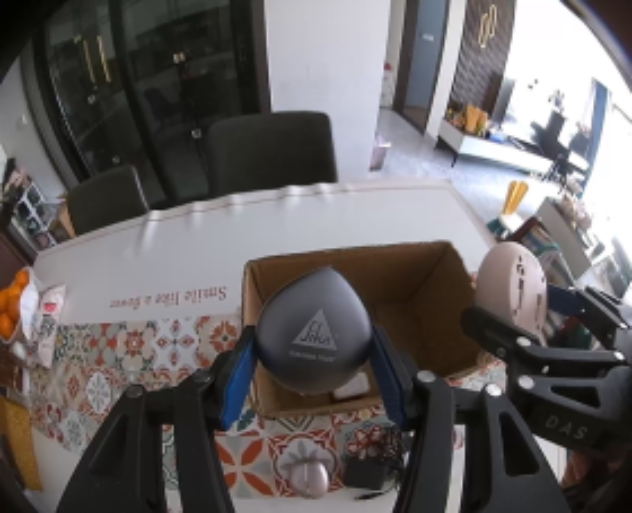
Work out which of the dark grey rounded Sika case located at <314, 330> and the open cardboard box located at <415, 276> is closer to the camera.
dark grey rounded Sika case

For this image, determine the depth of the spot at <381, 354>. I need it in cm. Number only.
9.3

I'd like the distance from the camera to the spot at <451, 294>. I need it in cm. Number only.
25.4

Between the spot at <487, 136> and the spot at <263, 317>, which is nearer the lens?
spot at <263, 317>

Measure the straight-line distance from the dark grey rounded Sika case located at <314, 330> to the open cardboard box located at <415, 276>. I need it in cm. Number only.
23.9

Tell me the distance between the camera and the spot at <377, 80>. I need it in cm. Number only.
97.0

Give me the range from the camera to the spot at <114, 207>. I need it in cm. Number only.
50.1

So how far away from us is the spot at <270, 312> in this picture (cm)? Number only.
10.2

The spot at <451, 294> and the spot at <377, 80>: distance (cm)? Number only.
126.6

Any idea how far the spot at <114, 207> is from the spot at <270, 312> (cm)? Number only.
70.0

